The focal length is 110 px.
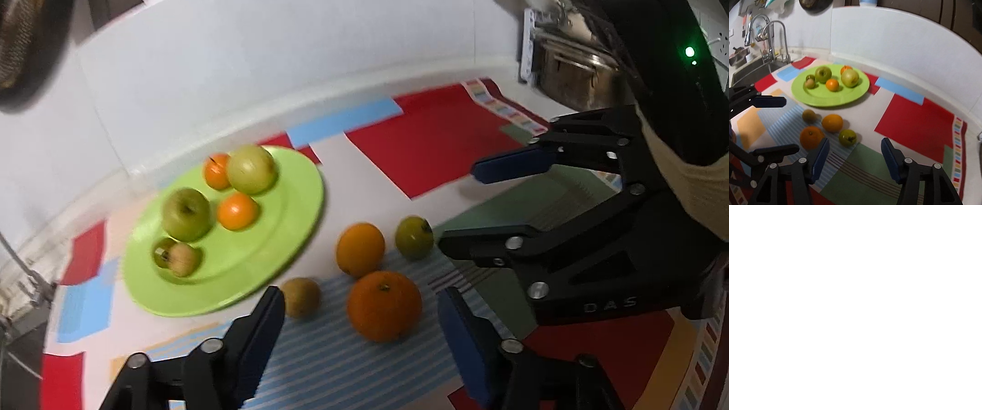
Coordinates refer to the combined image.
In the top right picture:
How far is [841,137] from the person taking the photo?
6.29 inches

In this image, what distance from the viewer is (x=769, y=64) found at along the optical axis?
505mm

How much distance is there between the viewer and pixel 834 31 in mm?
339

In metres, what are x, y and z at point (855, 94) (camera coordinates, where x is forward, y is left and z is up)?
(0.249, 0.000, 0.019)

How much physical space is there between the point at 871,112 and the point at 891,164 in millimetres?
159

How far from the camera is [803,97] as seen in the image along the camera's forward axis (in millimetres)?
229

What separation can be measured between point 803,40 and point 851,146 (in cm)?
55.3

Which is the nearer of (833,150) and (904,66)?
(833,150)

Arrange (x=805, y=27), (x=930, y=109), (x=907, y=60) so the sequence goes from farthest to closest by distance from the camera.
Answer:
(x=805, y=27)
(x=907, y=60)
(x=930, y=109)

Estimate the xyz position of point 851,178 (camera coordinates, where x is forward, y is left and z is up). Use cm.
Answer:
(12.8, 0.6, -11.0)

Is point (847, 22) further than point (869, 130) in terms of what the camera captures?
Yes

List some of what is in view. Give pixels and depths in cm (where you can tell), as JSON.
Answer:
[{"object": "sink", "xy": [754, 69]}, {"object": "green plate", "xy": [858, 93], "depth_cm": 25.0}, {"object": "small green fruit", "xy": [848, 137], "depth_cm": 15.6}, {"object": "brown kiwi", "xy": [809, 115], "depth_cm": 18.3}, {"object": "white tiled wall", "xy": [888, 43], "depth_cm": 27.7}, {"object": "tall tap", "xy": [770, 37]}]

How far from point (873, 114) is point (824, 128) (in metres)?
0.107

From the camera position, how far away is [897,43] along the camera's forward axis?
0.262 m

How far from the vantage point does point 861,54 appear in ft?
1.138

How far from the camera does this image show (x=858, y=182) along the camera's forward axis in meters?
0.123

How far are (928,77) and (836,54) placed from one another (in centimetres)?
34.5

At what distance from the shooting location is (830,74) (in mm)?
283
